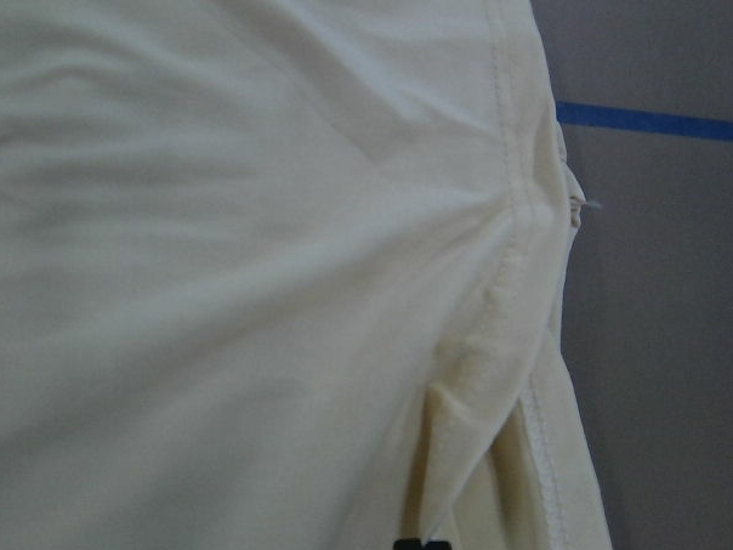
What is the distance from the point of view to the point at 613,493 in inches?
7.42

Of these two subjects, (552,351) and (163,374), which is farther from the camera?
(552,351)

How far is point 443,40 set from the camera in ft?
0.676

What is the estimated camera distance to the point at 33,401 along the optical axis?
14.1 cm

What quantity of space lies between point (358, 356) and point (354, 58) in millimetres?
101

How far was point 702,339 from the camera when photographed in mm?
215

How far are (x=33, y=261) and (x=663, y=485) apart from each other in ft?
0.696

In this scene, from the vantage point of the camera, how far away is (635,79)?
0.245 metres

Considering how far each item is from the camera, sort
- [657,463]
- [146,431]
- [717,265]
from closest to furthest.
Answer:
[146,431] → [657,463] → [717,265]

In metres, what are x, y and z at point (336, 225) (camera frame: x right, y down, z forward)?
(-0.009, -0.016, 0.176)

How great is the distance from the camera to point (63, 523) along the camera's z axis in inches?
5.36

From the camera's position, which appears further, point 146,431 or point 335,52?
point 335,52

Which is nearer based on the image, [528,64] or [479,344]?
[479,344]

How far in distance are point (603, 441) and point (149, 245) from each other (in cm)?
16.1

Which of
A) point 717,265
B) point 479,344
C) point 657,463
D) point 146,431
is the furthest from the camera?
point 717,265

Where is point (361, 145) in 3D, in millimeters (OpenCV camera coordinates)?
(-2, -43, 186)

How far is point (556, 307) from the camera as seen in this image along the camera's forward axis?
0.191 meters

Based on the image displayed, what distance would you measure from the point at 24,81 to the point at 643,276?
22.4 cm

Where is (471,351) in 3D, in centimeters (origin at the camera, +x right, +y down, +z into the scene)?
(3.3, 2.4, 17.5)

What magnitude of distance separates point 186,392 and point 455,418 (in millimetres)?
77

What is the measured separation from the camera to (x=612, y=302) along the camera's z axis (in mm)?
210

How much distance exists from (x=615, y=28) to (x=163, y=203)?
0.213 meters

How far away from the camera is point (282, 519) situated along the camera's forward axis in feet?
0.494
